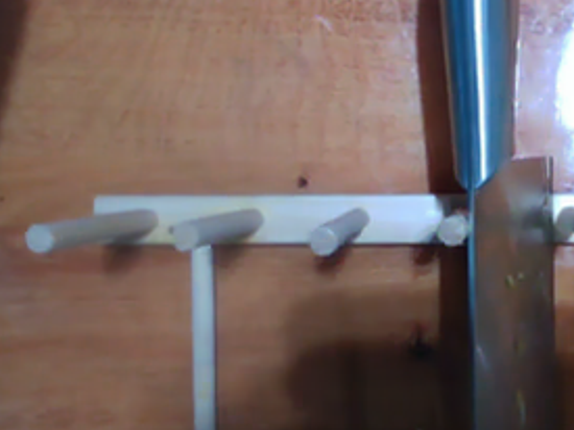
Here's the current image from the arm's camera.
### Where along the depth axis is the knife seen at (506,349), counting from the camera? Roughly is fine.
About 12 inches from the camera.

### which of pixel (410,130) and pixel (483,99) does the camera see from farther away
That's pixel (410,130).

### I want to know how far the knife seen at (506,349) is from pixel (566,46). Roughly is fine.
About 6 inches apart.

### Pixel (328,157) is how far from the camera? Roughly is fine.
Somewhere near 16 inches.

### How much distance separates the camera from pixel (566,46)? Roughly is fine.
I'd estimate 15 inches.

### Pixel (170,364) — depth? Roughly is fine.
About 16 inches from the camera.

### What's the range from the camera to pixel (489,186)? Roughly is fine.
Around 11 inches.

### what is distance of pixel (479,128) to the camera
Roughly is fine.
Maybe 11 inches.

